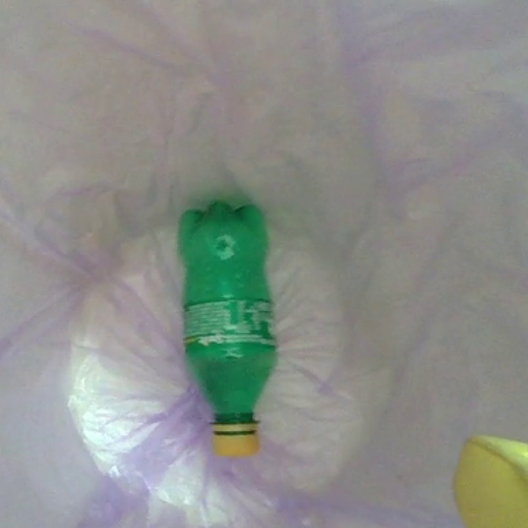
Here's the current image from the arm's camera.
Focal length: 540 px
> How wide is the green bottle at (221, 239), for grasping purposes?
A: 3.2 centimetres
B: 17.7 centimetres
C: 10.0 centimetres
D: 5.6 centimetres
D
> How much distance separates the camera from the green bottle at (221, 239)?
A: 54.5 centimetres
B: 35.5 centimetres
B
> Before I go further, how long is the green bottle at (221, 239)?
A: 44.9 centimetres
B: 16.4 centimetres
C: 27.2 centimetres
B
